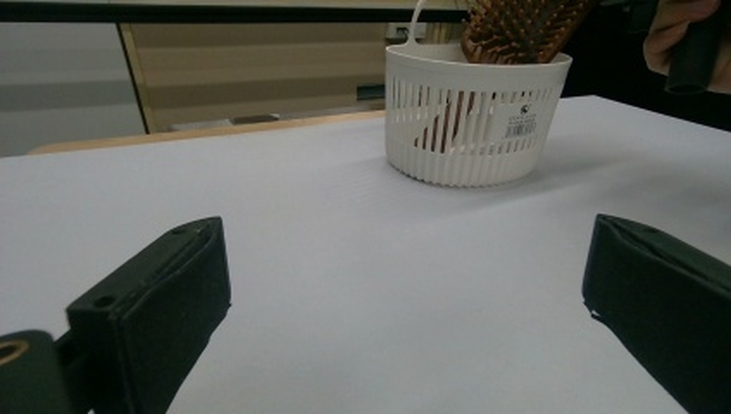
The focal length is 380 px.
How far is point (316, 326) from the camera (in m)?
0.185
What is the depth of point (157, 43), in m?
1.174
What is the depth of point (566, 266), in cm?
23.2
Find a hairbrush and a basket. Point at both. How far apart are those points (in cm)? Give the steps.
Hairbrush: pixel (518, 30), depth ≈ 31.1 cm
Basket: pixel (469, 130), depth ≈ 29.0 cm
Offset in the image plane ≈ 10.0 cm
Depth offset = 31.1 − 29.0 = 2.1 cm
Distance = √(offset in the image plane² + depth offset²) = √(10.0² + 2.1²) = 10.2 cm
